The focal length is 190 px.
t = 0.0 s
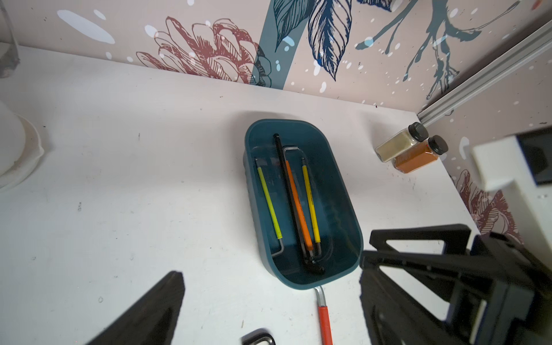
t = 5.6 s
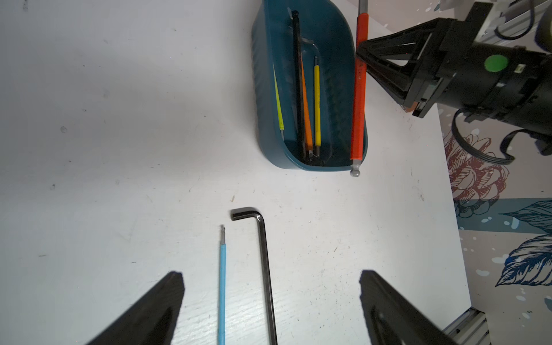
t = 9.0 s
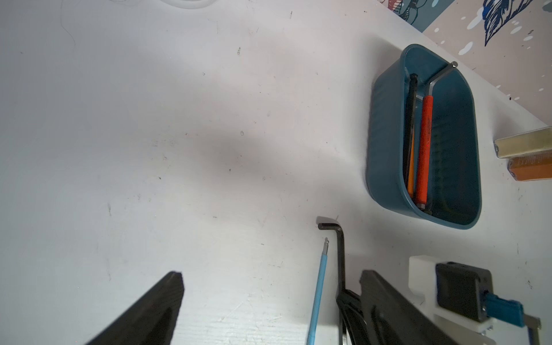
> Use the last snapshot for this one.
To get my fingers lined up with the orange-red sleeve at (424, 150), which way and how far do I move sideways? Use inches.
9.6 right
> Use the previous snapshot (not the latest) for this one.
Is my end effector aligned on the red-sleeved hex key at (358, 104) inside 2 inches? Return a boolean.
false
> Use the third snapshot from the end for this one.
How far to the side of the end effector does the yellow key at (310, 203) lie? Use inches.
2.8 right
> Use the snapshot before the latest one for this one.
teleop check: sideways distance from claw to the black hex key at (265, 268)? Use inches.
0.3 left
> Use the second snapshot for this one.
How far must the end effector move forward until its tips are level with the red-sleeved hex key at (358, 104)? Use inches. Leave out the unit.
6.9
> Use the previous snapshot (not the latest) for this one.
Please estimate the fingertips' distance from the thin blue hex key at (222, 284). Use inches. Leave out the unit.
5.9
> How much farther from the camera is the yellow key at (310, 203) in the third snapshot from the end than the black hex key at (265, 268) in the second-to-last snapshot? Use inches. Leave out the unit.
4.7
